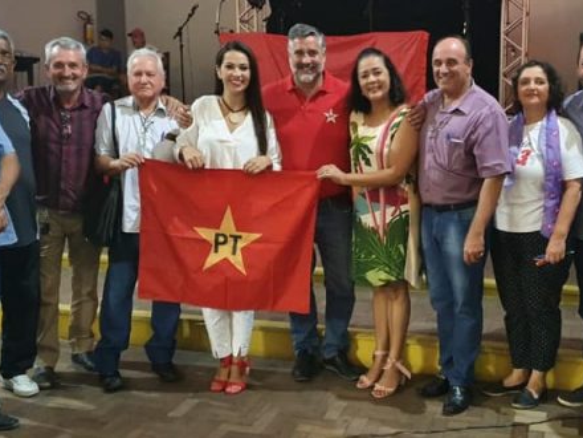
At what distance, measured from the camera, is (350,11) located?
30.7 ft

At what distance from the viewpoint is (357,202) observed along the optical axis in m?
3.28

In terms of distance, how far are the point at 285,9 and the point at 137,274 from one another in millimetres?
6470

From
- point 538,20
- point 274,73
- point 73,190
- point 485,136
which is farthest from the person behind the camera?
point 538,20

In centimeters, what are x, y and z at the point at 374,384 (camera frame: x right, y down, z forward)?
(37, 74, 343)

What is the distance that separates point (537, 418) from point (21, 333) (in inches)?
87.7

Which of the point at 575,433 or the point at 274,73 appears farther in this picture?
the point at 274,73

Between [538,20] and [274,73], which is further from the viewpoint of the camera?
[538,20]

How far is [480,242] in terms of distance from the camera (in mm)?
2943

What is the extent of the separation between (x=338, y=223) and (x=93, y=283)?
3.95 ft

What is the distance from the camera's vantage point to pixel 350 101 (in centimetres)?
327

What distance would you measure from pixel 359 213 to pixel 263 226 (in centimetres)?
44

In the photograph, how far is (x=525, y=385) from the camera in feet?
10.8

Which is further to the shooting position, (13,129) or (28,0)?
(28,0)

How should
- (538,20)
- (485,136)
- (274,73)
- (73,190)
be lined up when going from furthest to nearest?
(538,20), (274,73), (73,190), (485,136)

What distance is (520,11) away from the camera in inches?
370

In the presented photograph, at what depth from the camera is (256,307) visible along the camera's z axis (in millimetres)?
3421

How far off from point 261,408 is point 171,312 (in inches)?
26.3

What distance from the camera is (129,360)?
3.97 metres

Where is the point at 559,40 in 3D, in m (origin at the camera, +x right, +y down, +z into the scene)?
(3.45, -2.30, 9.60)

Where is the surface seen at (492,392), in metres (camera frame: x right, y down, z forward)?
(0.89, 0.77, 3.34)

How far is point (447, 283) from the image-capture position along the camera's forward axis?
316 centimetres

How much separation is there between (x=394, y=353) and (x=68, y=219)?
5.15 ft
